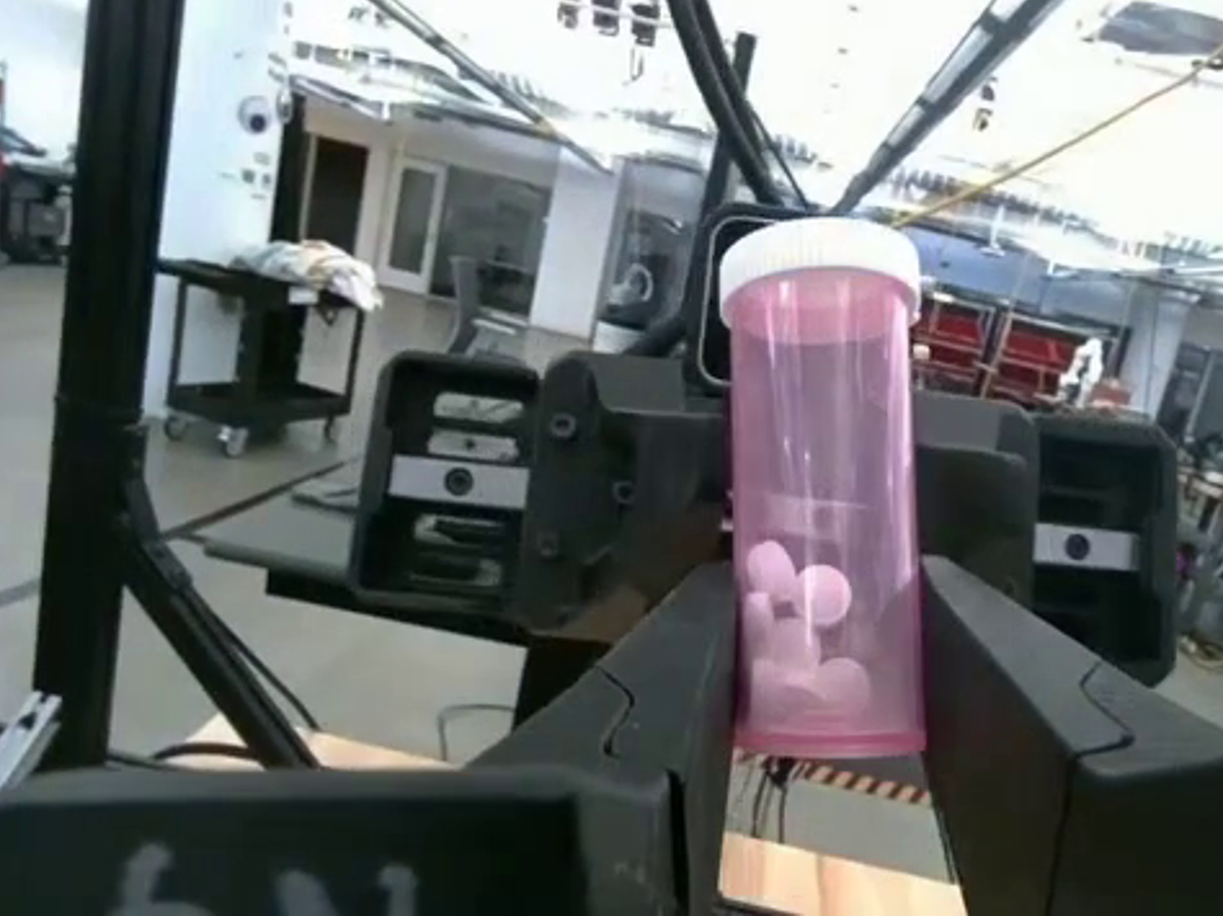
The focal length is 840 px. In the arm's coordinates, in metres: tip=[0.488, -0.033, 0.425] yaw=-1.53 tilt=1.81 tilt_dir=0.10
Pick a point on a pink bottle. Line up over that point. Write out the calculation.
Pink bottle: at (816, 272)
Where the gripper would land: (813, 597)
Gap right in the picture ≈ -0.010 m
Gap up in the picture ≈ -0.002 m
Picture right, in the arm's axes = (cos(yaw), sin(yaw)) = (cos(-1.53), sin(-1.53)) = (0.041, -0.999)
Picture up, in the arm's axes = (-sin(yaw), cos(yaw)) = (0.999, 0.041)
Move = gap right * picture right + gap up * picture up = -0.010 * (0.041, -0.999) + (-0.002) * (0.999, 0.041) = (-0.002, 0.010) m
Goal = tip + move = (0.488, -0.033) + (-0.002, 0.010) = (0.486, -0.023) m
Distance to move = sqrt((-0.002)^2 + 0.010^2) = 0.010 m
Already lined up (within 0.02 m)? 0.010 < 0.02, so yes
